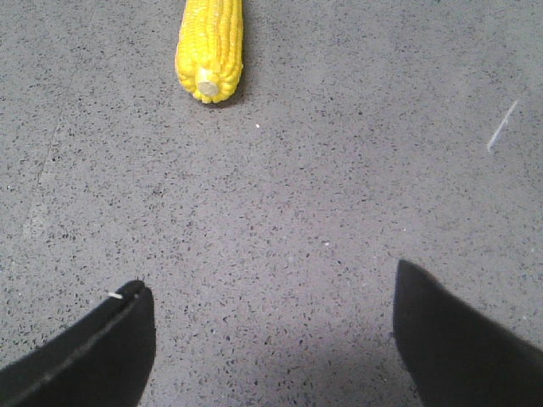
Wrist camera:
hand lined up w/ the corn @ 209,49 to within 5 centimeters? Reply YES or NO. NO
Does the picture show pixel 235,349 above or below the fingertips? below
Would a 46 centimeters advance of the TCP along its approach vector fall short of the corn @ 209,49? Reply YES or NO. NO
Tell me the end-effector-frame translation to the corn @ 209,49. 4.8 centimeters left, 6.2 centimeters up, 22.6 centimeters forward
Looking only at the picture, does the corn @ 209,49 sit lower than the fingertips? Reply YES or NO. NO
